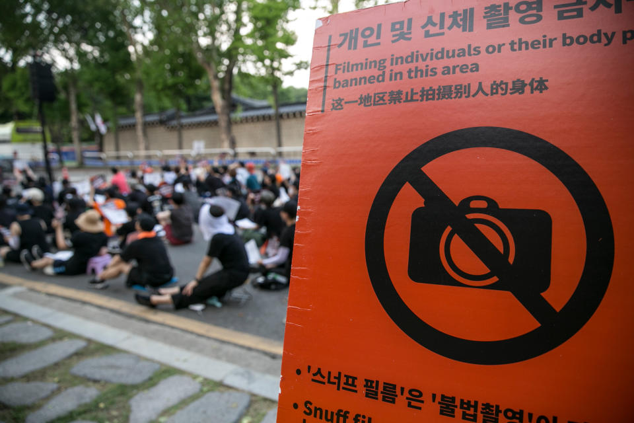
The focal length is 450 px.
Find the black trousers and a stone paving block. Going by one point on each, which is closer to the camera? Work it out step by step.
Black trousers: at (211, 287), depth ≈ 405.1 cm
Stone paving block: at (116, 369), depth ≈ 314.4 cm
Comparison: 314.4 < 405.1
Closer: stone paving block
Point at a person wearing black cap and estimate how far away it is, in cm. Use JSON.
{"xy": [212, 281], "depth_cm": 404.8}
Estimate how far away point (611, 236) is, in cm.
138.8
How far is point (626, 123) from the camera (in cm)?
138.5
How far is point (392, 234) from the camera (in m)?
1.543
